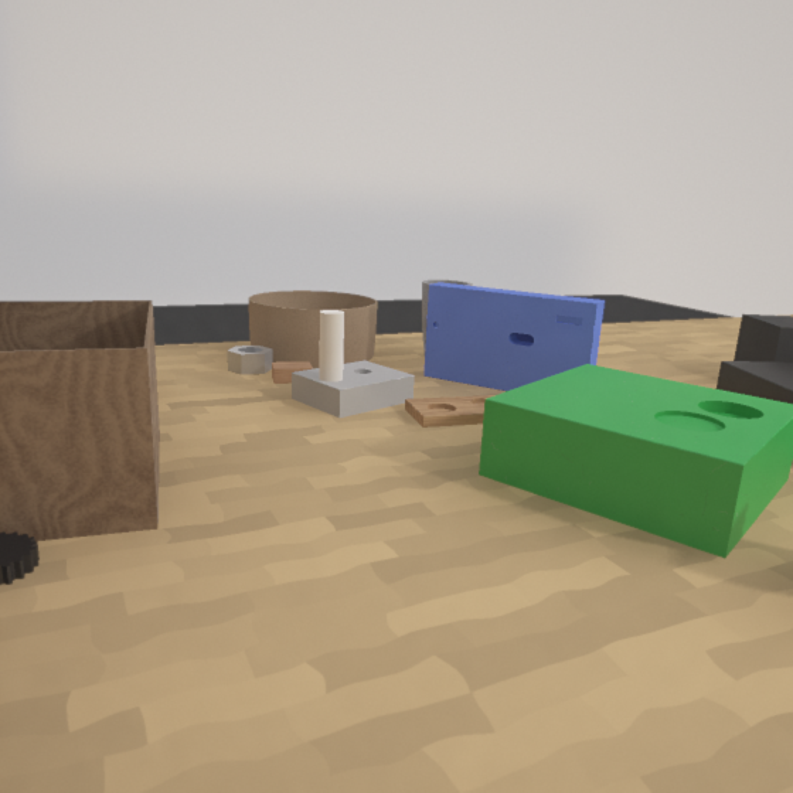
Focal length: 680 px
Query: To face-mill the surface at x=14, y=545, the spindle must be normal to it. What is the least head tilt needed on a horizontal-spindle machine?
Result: 90 degrees
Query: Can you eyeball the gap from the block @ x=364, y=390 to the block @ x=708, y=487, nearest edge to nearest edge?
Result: 13.5 cm
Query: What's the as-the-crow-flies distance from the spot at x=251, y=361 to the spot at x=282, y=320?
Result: 5.7 cm
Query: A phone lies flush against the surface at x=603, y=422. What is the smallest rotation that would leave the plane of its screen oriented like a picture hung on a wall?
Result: 88 degrees
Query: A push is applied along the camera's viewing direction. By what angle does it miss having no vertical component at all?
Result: 16 degrees
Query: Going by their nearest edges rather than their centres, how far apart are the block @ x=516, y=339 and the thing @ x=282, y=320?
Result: 7.6 cm
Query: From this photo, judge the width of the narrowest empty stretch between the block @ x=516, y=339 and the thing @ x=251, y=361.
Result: 15.3 cm
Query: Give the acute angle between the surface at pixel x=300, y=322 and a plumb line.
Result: 1 degree
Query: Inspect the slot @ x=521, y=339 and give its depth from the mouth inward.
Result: 1.9 cm
